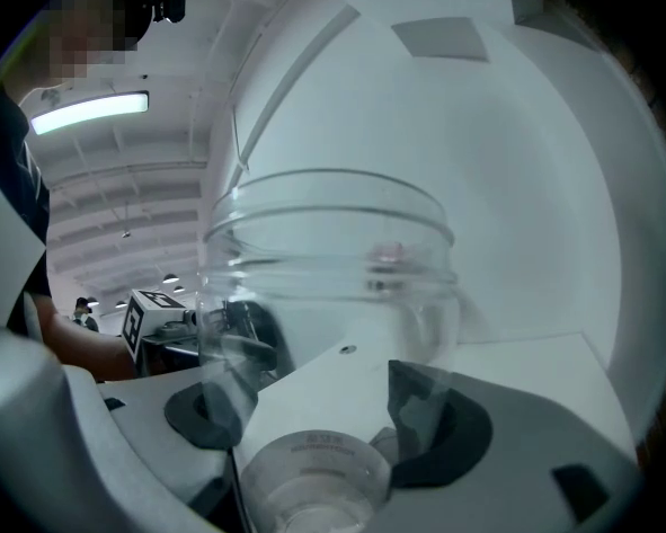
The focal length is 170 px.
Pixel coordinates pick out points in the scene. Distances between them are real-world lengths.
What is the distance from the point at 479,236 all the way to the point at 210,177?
304.3 cm

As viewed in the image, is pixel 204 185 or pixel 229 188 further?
pixel 204 185

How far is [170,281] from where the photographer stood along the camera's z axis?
395.0 cm

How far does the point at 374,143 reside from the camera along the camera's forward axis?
485 mm

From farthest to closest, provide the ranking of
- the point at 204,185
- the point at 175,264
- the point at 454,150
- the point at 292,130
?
the point at 175,264 > the point at 204,185 > the point at 292,130 > the point at 454,150

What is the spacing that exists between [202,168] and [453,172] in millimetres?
3311

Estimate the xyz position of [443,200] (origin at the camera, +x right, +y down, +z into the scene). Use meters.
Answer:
(0.292, -0.175, 0.395)

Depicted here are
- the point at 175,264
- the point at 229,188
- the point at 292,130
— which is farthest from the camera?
the point at 175,264

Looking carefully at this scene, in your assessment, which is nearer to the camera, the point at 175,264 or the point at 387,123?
the point at 387,123

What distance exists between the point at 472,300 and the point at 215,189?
2656 millimetres

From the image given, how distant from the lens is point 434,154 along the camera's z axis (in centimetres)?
37.9

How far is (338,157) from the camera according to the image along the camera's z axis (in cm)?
58.6

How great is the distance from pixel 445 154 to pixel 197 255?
19.384 ft

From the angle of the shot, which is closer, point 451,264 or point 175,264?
point 451,264

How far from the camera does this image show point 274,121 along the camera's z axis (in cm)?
82.2

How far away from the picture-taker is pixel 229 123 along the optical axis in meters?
1.241

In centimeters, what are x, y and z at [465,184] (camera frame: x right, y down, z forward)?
(33.3, -20.5, 34.5)

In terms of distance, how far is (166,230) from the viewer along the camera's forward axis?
10.335 feet

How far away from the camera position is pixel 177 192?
252.8 centimetres

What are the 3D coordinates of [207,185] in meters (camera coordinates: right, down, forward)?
(-1.994, -1.330, 2.201)

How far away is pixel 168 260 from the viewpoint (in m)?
3.687

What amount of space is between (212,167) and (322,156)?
7.394 ft

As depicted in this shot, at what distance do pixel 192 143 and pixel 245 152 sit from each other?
1729 millimetres
